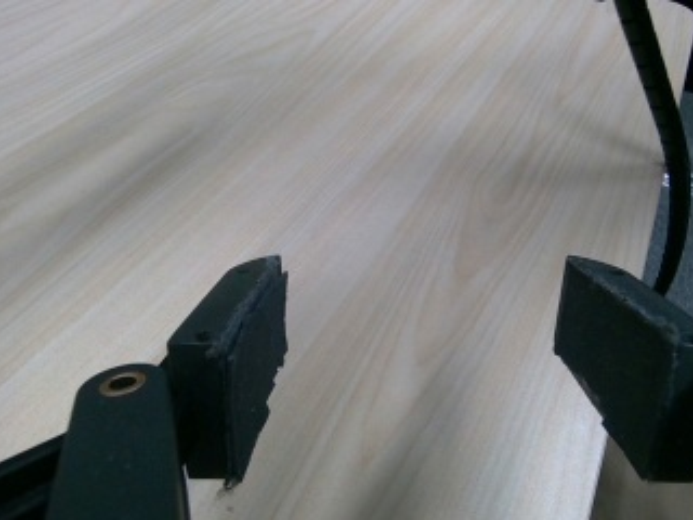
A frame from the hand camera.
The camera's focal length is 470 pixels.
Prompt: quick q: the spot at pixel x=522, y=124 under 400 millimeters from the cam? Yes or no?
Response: Yes

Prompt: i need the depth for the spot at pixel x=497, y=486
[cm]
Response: 15

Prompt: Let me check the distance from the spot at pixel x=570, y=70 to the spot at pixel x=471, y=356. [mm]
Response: 226

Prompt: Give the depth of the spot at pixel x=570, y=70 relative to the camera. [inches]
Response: 12

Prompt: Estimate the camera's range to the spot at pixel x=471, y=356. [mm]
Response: 173

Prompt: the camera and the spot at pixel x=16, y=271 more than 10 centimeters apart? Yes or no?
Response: Yes

